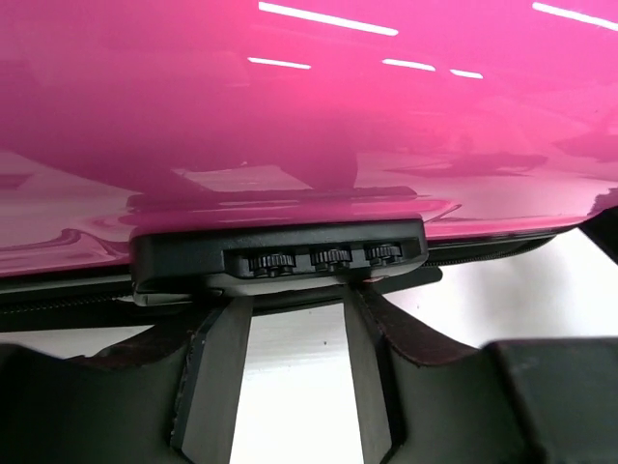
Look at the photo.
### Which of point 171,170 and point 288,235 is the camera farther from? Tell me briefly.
Farther: point 288,235

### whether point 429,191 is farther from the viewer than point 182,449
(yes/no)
Yes

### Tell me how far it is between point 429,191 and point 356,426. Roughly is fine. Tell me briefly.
Best guess: 232 mm.

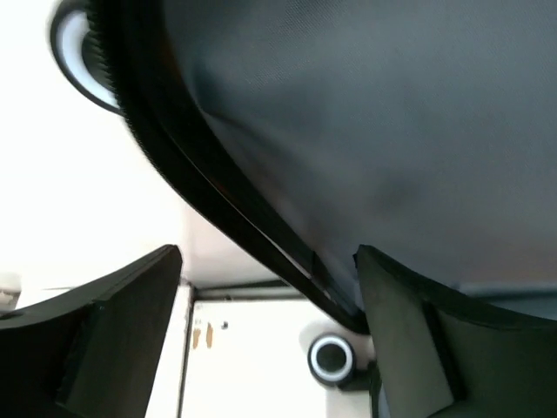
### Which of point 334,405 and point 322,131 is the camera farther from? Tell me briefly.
Farther: point 334,405

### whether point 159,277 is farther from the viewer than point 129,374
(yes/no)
Yes

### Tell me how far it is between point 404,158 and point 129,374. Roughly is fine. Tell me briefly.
Best guess: 112 mm.

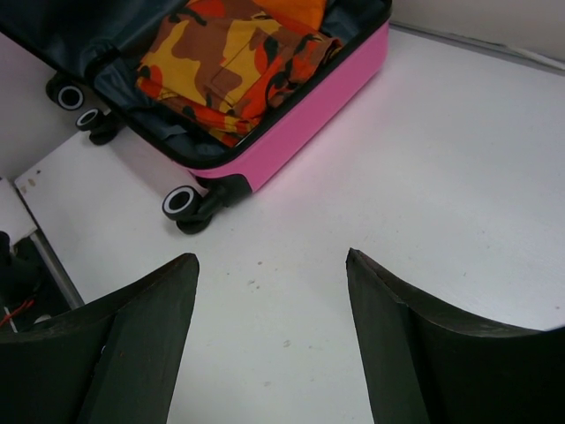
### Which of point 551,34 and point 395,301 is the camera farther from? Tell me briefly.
Farther: point 551,34

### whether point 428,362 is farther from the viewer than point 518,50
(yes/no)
No

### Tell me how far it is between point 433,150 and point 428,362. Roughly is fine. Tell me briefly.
Best guess: 468 mm.

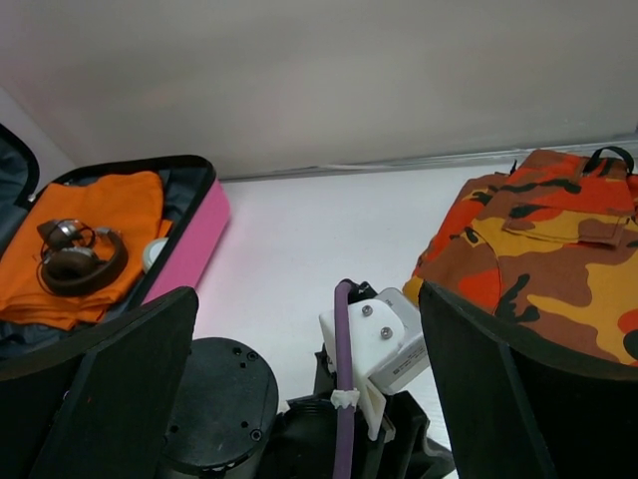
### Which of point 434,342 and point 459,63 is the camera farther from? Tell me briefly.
Farther: point 459,63

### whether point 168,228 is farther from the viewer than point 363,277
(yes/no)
Yes

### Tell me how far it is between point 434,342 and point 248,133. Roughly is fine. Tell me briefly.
Best guess: 720 mm.

